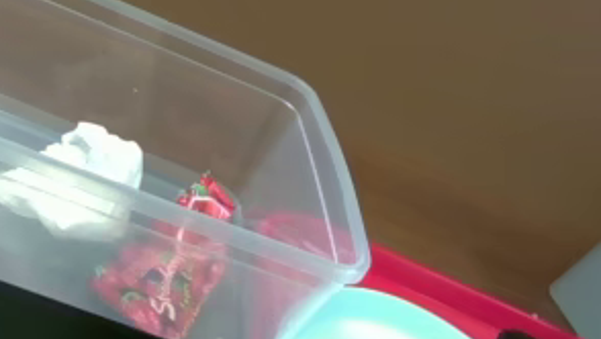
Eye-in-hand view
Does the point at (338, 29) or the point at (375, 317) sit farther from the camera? the point at (338, 29)
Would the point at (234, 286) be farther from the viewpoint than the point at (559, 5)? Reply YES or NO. NO
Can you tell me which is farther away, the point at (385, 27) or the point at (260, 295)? the point at (385, 27)
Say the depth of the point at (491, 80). approx. 65.5 centimetres
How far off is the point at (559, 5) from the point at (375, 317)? approx. 35.5 centimetres
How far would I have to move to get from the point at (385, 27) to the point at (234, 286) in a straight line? approx. 39.8 centimetres
